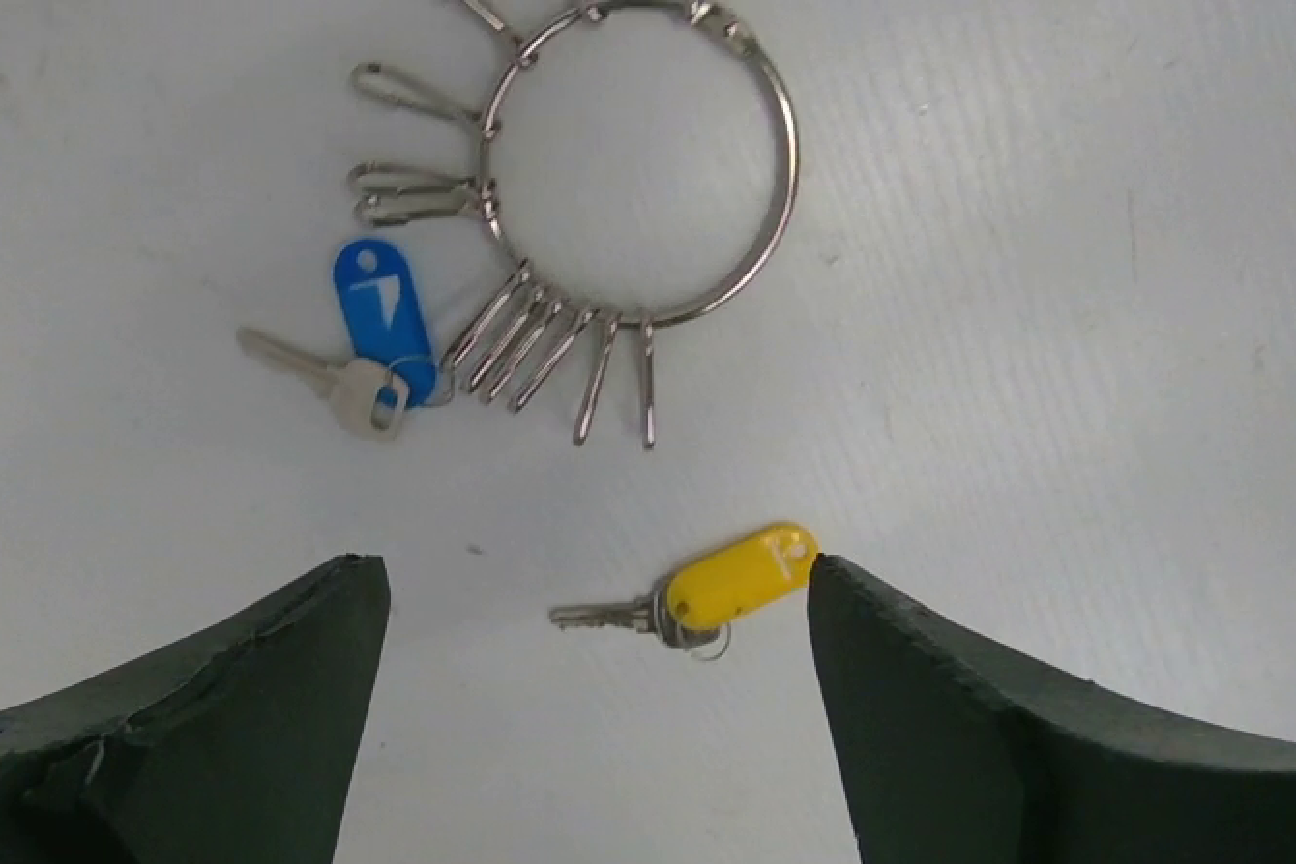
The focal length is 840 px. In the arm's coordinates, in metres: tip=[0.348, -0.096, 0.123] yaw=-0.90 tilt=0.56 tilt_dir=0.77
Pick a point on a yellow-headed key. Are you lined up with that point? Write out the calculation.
Yellow-headed key: pixel (736, 580)
Going straight down, the gripper lands at: (621, 422)
Error right in the image ≈ 0.036 m
Error up in the image ≈ -0.049 m
Image right, in the arm's axes = (cos(yaw), sin(yaw)) = (cos(-0.90), sin(-0.90)) = (0.622, -0.783)
Image up, in the arm's axes = (-sin(yaw), cos(yaw)) = (0.783, 0.622)
Move = error right × image right + error up × image up = 0.036 × (0.622, -0.783) + (-0.049) × (0.783, 0.622) = (-0.016, -0.059) m
New position = tip + move = (0.348, -0.096) + (-0.016, -0.059) = (0.332, -0.155) m
Length of the move = √((-0.016)² + (-0.059)²) = 0.061 m
Lined up (within 0.02 m)? 0.061 ≥ 0.02, so no
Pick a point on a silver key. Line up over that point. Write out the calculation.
Silver key: pixel (353, 381)
Going straight down, the gripper lands at: (621, 422)
Error right in the image ≈ -0.080 m
Error up in the image ≈ 0.011 m
Image right, in the arm's axes = (cos(yaw), sin(yaw)) = (cos(-0.90), sin(-0.90)) = (0.622, -0.783)
Image up, in the arm's axes = (-sin(yaw), cos(yaw)) = (0.783, 0.622)
Move = error right × image right + error up × image up = -0.080 × (0.622, -0.783) + 0.011 × (0.783, 0.622) = (-0.041, 0.069) m
New position = tip + move = (0.348, -0.096) + (-0.041, 0.069) = (0.307, -0.027) m
Length of the move = √((-0.041)² + 0.069²) = 0.080 m
Lined up before the move (within 0.02 m)? 0.080 ≥ 0.02, so no
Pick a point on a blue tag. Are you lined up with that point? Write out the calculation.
Blue tag: pixel (370, 269)
Going straight down, the gripper lands at: (621, 422)
Error right in the image ≈ -0.071 m
Error up in the image ≈ 0.044 m
Image right, in the arm's axes = (cos(yaw), sin(yaw)) = (cos(-0.90), sin(-0.90)) = (0.622, -0.783)
Image up, in the arm's axes = (-sin(yaw), cos(yaw)) = (0.783, 0.622)
Move = error right × image right + error up × image up = -0.071 × (0.622, -0.783) + 0.044 × (0.783, 0.622) = (-0.010, 0.083) m
New position = tip + move = (0.348, -0.096) + (-0.010, 0.083) = (0.338, -0.013) m
Length of the move = √((-0.010)² + 0.083²) = 0.084 m
Lined up (within 0.02 m)? 0.084 ≥ 0.02, so no
